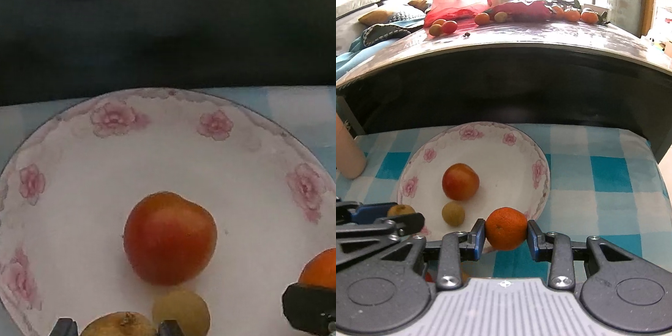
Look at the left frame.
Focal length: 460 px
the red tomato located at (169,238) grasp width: 4 cm
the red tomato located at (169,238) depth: 20 cm
